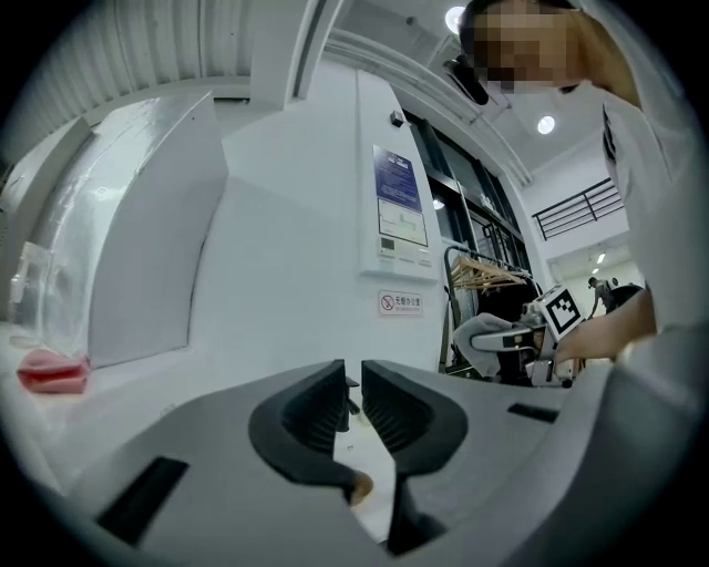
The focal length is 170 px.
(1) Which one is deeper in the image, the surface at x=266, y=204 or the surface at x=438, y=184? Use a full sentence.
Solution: Between the surface at x=438, y=184 and the surface at x=266, y=204, the more distant from the lens is the surface at x=438, y=184.
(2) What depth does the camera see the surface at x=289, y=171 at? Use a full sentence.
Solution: Along the camera's viewing axis, the surface at x=289, y=171 is 68 cm out.
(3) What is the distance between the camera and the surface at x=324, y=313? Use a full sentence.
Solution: The depth of the surface at x=324, y=313 is 59 cm.
